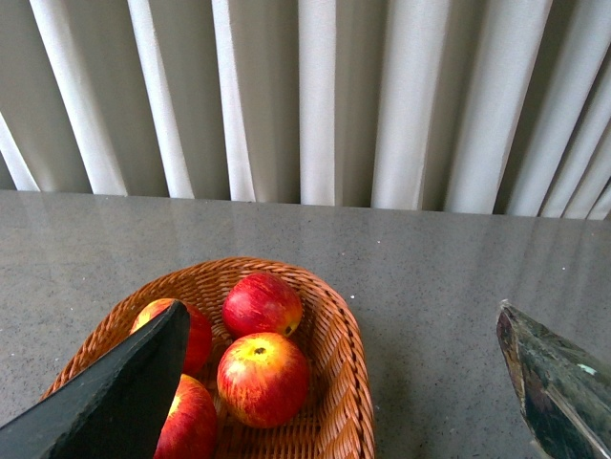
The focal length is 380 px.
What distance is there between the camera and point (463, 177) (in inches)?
25.83

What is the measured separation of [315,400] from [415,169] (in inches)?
17.24

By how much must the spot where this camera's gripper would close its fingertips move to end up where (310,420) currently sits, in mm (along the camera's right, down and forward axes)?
(-4, 131, 211)

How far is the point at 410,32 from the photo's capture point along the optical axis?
52.9cm

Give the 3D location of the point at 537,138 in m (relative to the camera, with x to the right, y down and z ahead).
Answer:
(0.372, -0.156, 0.606)

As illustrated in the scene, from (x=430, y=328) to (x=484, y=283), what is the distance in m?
0.13

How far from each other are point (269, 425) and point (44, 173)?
0.70 m

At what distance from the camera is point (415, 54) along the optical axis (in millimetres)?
540

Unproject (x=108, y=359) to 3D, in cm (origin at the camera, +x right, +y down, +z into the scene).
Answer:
(-3.9, 2.5, 7.5)

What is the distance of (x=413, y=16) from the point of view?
517 mm

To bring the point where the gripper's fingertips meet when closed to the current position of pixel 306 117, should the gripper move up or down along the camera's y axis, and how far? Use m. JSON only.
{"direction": "up", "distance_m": 0.212}

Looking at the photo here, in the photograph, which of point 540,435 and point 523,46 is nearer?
point 540,435

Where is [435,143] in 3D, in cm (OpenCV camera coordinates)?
(21.8, -15.3, 63.5)

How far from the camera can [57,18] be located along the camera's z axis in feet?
1.78

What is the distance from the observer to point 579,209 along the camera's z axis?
0.65 m

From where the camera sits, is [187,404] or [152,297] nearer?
[187,404]

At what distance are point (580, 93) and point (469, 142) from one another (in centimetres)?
15.8

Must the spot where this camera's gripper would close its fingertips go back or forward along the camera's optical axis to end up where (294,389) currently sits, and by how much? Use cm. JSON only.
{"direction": "forward", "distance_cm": 18.0}

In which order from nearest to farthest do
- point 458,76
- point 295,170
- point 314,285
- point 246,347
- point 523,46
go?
point 246,347 < point 314,285 < point 523,46 < point 458,76 < point 295,170

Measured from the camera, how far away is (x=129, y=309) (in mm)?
364

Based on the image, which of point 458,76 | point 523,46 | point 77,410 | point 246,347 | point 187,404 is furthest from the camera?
point 458,76

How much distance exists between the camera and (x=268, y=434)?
30.6cm

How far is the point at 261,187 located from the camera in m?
0.68

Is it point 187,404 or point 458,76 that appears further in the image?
point 458,76

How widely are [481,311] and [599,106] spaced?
14.24 inches

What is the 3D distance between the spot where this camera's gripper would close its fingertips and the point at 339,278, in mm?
412

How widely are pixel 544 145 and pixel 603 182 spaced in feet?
0.39
